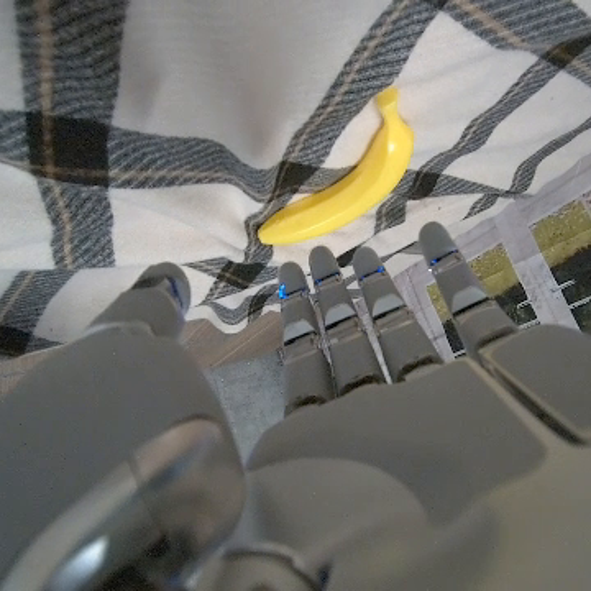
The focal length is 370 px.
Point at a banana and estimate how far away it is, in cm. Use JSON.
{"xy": [366, 184], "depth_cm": 31.1}
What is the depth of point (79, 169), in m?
0.209
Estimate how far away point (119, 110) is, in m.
0.193
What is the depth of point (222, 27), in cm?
17.9
